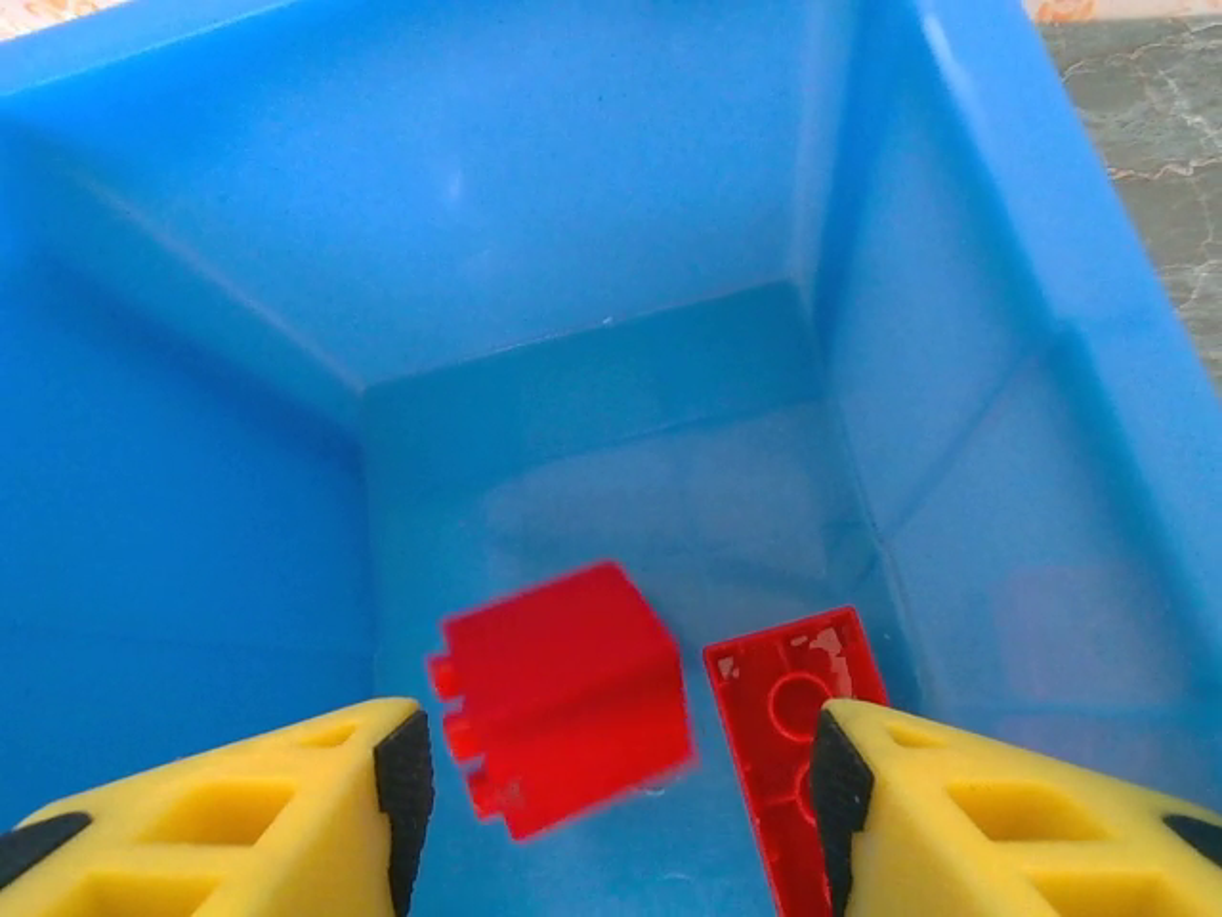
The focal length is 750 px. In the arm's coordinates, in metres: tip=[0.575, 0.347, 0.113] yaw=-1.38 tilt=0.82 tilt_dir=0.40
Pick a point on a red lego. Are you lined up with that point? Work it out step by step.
Red lego: pixel (566, 677)
Going straight down, the gripper lands at: (678, 729)
Gap right in the picture ~ -0.019 m
Gap up in the picture ~ 0.009 m
Picture right, in the arm's axes = (cos(yaw), sin(yaw)) = (cos(-1.38), sin(-1.38)) = (0.190, -0.982)
Picture up, in the arm's axes = (-sin(yaw), cos(yaw)) = (0.982, 0.190)
Move = gap right * picture right + gap up * picture up = -0.019 * (0.190, -0.982) + 0.009 * (0.982, 0.190) = (0.005, 0.020) m
New position = tip + move = (0.575, 0.347) + (0.005, 0.020) = (0.580, 0.367) m
Length of the move = sqrt(0.005**2 + 0.020**2) = 0.021 m
Lined up (within 0.02 m)? 0.021 >= 0.02, so no
